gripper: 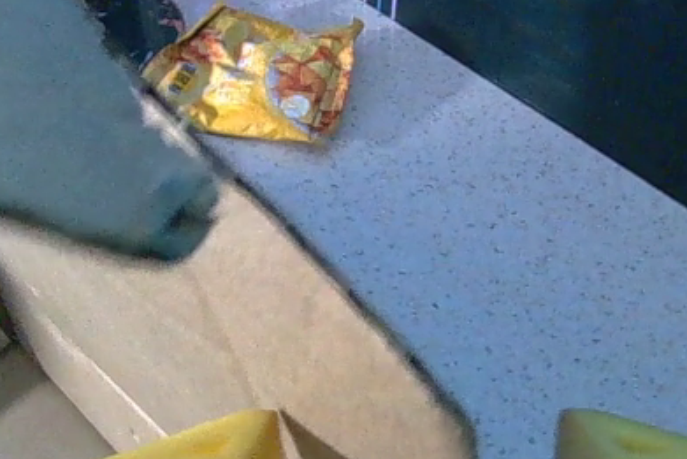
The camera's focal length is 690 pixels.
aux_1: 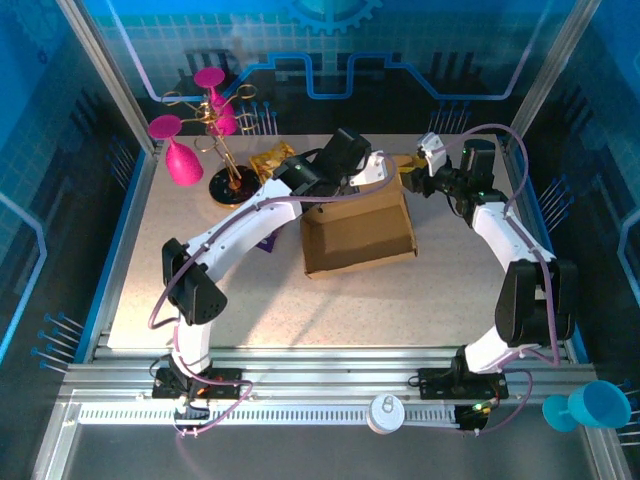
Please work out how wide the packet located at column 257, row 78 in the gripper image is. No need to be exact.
14 centimeters

